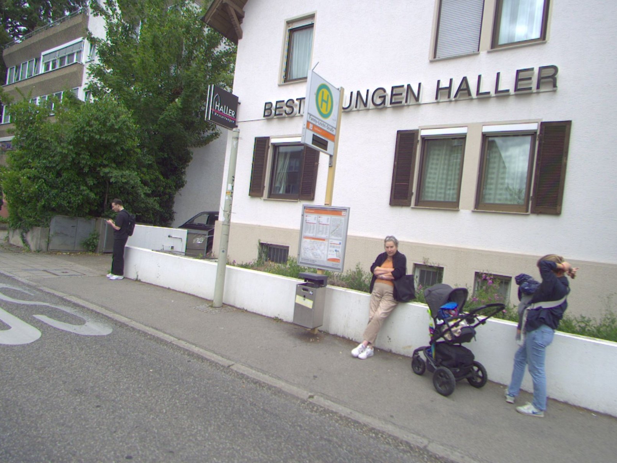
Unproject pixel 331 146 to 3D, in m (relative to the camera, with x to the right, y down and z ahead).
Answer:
(0.33, -1.17, 5.45)

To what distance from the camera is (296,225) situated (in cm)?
995

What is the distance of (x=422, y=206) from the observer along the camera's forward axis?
26.7ft

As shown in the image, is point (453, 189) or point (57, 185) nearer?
point (453, 189)

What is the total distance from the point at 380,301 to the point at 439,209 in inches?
142

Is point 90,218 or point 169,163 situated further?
point 169,163

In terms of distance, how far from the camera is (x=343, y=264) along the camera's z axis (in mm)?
5338

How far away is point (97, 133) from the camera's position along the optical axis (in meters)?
11.5

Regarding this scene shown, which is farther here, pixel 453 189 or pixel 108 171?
pixel 108 171

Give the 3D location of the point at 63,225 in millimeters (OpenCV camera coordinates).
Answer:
(-7557, -182, 12008)

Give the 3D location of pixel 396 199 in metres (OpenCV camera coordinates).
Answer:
(1.96, -0.68, 8.37)

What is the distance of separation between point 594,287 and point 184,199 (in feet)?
52.9

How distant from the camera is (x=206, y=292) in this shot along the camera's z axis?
286 inches

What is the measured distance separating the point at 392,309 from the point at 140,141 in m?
12.7

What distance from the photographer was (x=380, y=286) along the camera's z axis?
5055 millimetres

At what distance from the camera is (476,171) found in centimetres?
748

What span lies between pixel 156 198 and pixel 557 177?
12609 mm

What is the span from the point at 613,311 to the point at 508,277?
182cm

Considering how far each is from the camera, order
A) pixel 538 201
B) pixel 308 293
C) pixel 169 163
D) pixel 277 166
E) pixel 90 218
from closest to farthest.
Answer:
pixel 308 293, pixel 538 201, pixel 277 166, pixel 90 218, pixel 169 163

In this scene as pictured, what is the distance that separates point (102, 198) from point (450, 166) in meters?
11.1

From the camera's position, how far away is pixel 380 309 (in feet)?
16.3

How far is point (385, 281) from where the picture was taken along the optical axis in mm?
5061

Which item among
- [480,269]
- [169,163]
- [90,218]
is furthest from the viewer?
[169,163]
